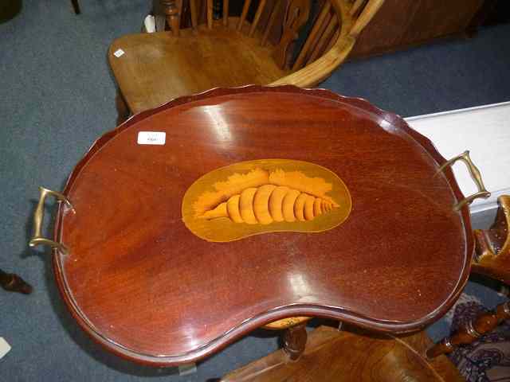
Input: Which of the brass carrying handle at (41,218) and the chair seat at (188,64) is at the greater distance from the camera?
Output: It's the chair seat.
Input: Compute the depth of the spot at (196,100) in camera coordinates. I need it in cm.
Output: Looks like 108.1 cm.
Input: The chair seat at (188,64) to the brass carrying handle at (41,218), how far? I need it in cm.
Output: Estimated: 65.5 cm.
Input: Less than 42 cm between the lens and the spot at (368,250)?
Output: no
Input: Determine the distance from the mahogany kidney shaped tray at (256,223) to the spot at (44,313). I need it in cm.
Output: I get 71.9 cm.
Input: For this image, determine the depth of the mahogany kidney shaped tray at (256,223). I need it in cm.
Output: Estimated at 97.2 cm.
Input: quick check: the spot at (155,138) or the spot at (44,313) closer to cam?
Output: Looks like the spot at (155,138).
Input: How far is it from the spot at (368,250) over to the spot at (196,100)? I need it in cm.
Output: They're about 36.6 cm apart.
